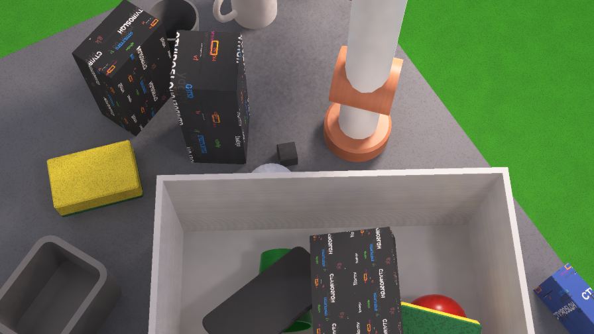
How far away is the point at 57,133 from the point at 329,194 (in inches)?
15.95

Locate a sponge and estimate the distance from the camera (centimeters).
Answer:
[94,178], 92.1 centimeters

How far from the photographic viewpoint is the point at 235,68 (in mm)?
802

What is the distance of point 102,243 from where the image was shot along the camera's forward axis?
0.923 metres

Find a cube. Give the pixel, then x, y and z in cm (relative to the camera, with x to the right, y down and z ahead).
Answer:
(287, 154), at (-1.3, -1.7, 95.1)

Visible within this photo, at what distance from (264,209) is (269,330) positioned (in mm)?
147

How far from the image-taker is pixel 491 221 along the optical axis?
2.718 ft

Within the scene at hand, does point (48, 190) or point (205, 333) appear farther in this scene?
point (48, 190)

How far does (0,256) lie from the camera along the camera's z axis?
915mm

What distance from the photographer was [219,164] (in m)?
0.970

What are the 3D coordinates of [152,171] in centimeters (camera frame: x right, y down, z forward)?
(-19.2, 0.6, 96.5)

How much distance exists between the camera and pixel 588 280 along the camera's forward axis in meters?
1.795

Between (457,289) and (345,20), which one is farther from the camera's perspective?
(345,20)

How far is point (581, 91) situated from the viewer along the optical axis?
201.5cm

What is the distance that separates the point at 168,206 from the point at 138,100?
18.8 cm

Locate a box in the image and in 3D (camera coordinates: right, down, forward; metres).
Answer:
(127, 66), at (-0.202, -0.120, 0.864)

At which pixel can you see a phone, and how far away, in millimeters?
(267, 299), 814 millimeters

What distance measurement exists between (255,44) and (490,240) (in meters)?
0.442

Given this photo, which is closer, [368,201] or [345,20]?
[368,201]

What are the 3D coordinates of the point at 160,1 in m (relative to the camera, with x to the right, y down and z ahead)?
(-0.182, -0.221, 0.965)

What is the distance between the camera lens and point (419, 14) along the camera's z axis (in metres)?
2.117
